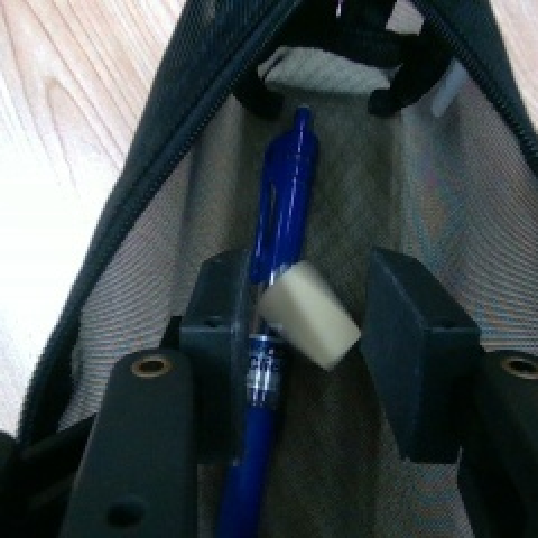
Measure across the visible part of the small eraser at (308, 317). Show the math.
True size ≈ 1.8 cm
Edge pixels: (286, 340), (332, 294)
Size in pixels = sqrt((332 - 286)^2 + (340 - 294)^2) = 65 px
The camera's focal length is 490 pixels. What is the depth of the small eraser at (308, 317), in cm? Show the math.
Depth = focal length * true size / size in pixels = 490 * 1.8 / 65 = 13.6 cm
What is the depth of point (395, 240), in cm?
15.8
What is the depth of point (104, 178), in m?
0.164
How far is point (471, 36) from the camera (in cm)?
7.9
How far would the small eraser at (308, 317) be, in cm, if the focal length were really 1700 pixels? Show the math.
Depth = focal length * true size / size in pixels = 1700 * 1.8 / 65 = 47.1 cm
